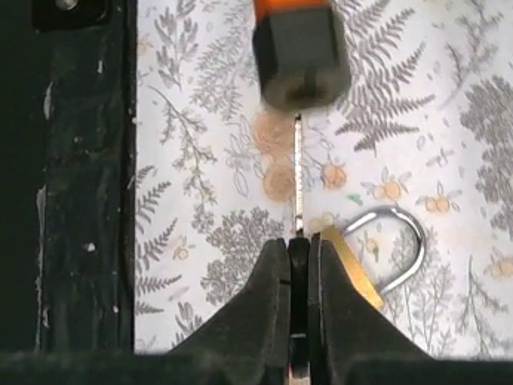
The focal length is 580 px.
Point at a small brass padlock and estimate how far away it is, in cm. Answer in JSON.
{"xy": [392, 283], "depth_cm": 40.3}
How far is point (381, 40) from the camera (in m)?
0.447
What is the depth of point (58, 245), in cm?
45.2
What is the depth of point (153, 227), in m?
0.442
